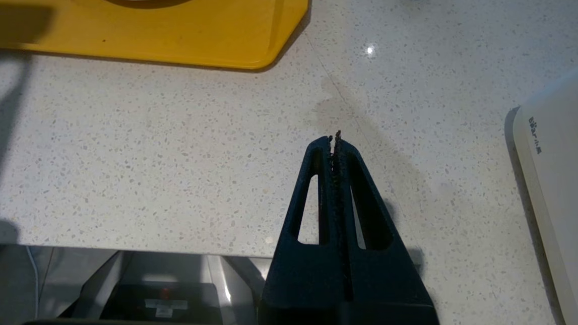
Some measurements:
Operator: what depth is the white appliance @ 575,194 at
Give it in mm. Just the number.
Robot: 241
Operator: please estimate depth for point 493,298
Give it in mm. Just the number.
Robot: 282
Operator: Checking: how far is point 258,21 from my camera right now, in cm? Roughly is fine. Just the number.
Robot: 36
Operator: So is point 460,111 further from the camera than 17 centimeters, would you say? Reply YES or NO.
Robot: YES
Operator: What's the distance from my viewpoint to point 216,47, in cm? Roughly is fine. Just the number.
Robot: 35
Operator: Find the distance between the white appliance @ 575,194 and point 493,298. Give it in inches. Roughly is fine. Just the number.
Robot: 4
